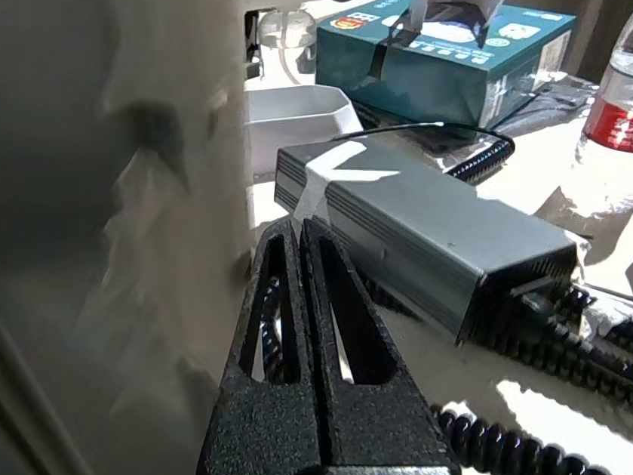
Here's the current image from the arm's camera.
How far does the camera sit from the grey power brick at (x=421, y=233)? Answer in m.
About 0.322 m.
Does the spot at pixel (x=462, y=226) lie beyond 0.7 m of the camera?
No.
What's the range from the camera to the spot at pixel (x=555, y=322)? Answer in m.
About 0.303 m.
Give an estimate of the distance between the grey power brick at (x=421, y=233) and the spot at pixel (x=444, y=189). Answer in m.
About 0.073 m.
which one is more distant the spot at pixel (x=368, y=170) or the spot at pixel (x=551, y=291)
The spot at pixel (x=368, y=170).
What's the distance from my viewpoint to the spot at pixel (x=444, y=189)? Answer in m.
About 0.380 m.
